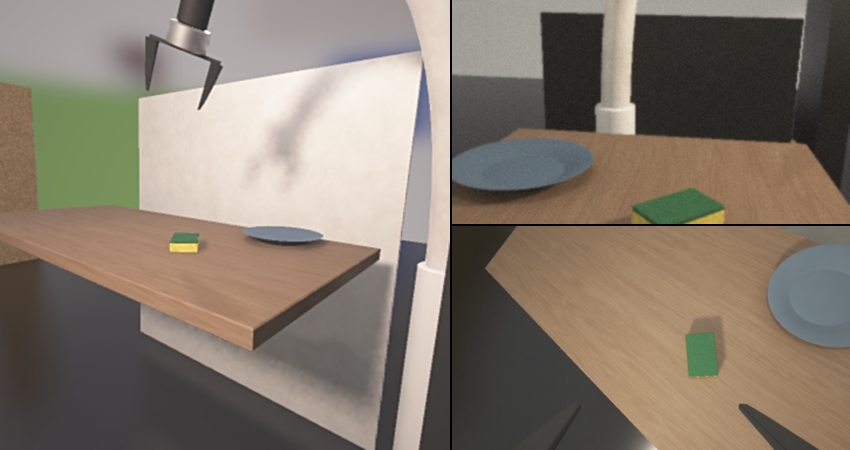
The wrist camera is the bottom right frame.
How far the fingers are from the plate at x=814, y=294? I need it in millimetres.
432 millimetres.

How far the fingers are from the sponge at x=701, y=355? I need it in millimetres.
291 millimetres.

